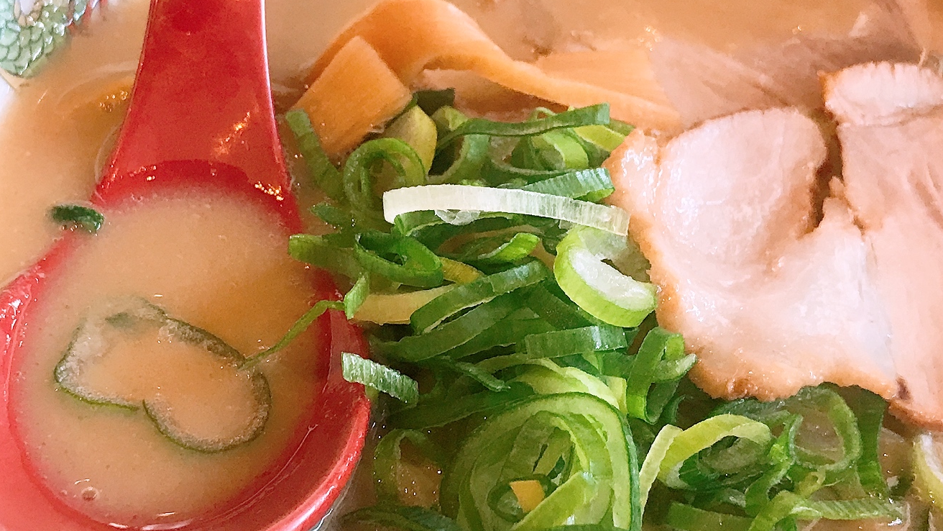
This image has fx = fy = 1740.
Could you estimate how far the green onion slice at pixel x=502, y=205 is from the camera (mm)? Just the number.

234

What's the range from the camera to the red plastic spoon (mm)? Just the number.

252

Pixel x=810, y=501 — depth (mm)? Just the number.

224

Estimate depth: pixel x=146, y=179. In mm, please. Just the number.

250

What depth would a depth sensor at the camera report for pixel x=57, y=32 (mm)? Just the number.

276

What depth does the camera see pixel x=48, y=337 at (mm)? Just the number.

232

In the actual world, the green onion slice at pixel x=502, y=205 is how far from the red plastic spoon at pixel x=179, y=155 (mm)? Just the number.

49

